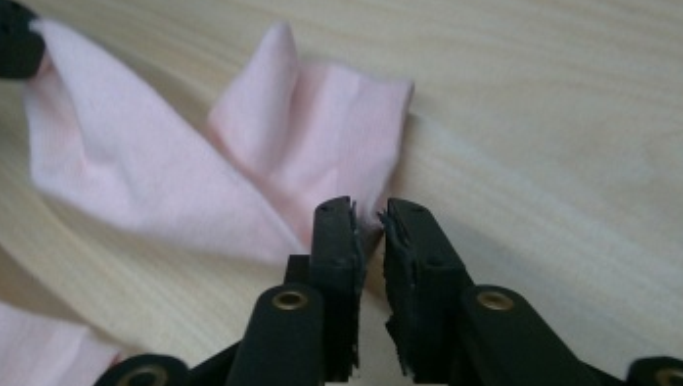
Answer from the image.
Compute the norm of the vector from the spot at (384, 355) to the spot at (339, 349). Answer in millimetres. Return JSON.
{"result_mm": 48}

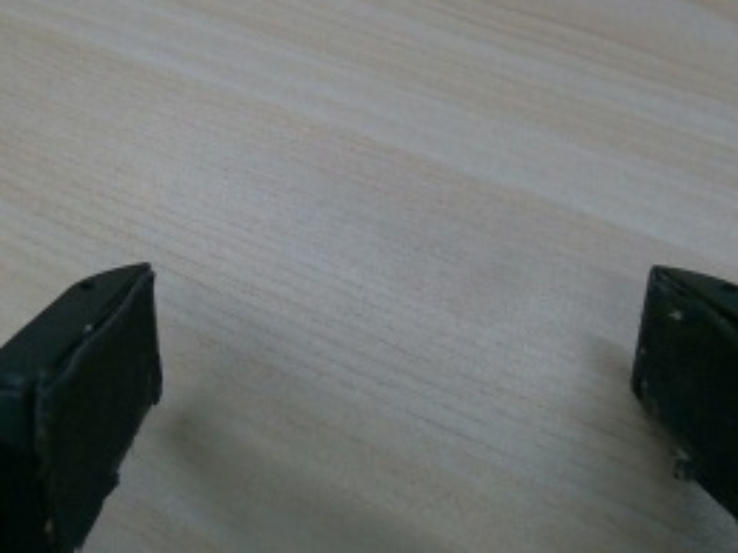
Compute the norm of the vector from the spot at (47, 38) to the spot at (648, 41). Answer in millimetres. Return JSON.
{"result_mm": 145}

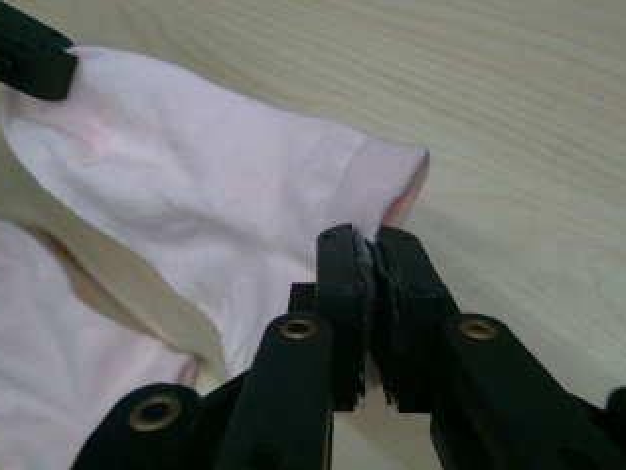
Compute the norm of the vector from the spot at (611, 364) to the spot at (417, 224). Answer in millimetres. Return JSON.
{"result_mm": 92}

